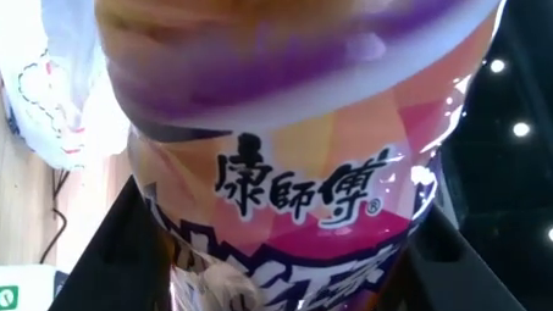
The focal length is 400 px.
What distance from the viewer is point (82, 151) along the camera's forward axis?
50.4 centimetres

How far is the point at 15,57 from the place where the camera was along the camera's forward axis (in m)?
0.347

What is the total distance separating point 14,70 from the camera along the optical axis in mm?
349

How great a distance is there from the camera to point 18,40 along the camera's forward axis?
1.138 ft

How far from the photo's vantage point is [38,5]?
14.46 inches

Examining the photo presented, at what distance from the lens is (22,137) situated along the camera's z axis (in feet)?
1.445

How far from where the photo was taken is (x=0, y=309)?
26.2 cm

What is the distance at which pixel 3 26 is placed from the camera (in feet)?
1.069
